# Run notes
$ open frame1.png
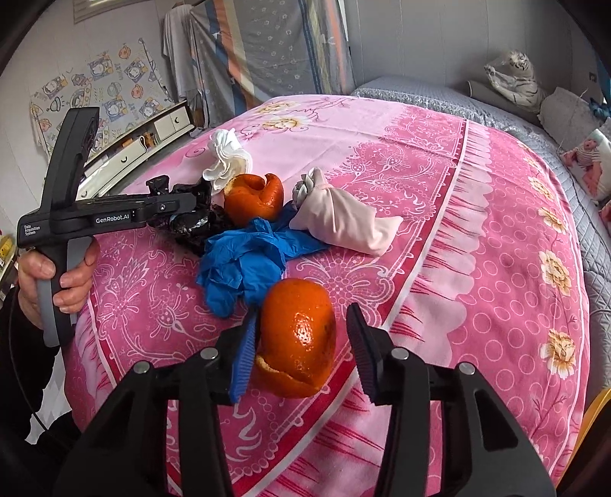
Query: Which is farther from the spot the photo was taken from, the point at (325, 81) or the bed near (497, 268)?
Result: point at (325, 81)
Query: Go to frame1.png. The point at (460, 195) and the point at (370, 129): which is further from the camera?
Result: point at (370, 129)
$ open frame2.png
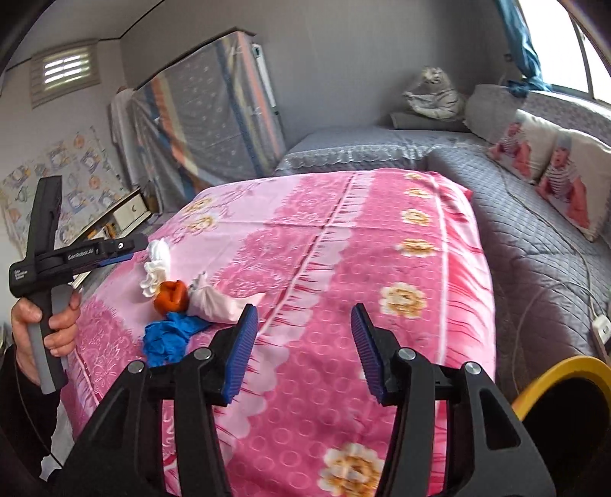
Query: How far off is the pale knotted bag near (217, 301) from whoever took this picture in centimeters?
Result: 24.6
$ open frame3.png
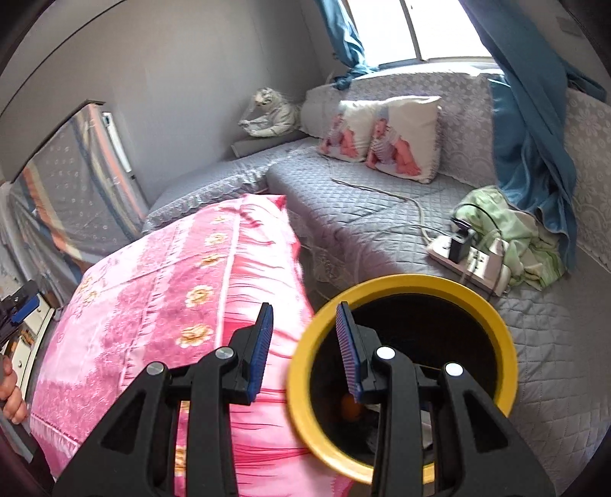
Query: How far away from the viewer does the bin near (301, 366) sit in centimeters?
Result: 24.6
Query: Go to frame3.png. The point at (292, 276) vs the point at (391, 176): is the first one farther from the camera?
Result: no
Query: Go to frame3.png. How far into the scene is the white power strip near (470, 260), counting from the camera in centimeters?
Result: 39.2
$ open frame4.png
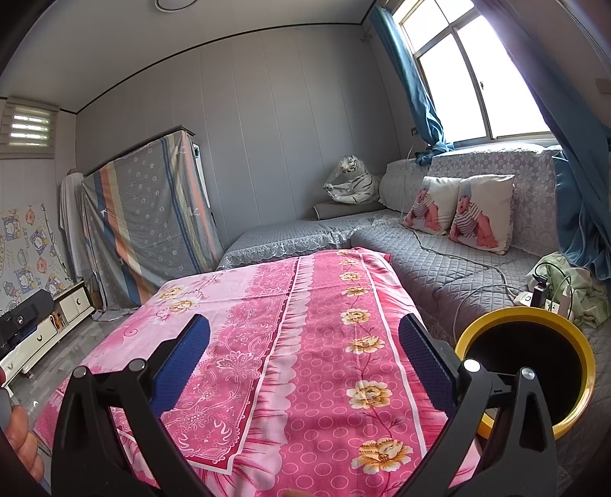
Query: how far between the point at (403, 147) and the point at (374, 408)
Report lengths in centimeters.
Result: 274.4
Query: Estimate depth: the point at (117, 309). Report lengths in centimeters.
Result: 201.7
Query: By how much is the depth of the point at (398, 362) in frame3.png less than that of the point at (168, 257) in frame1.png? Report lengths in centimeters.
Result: 12.2
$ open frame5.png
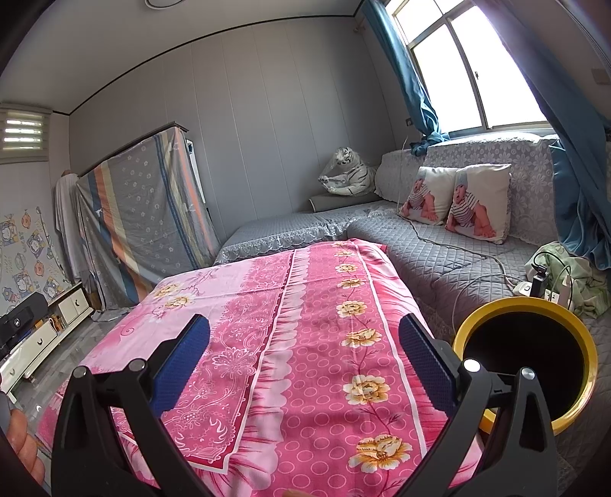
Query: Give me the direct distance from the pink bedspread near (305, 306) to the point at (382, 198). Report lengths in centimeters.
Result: 211.9
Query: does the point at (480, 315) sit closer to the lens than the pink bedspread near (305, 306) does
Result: yes
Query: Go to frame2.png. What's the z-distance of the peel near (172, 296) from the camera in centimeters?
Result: 27.7
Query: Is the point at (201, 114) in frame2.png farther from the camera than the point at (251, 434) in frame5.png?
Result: yes
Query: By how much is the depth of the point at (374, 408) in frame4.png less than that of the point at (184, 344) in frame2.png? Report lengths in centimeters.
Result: 3.9
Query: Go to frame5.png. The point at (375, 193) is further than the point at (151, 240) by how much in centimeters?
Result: 38.5
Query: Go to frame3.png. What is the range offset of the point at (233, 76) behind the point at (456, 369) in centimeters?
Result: 175.9
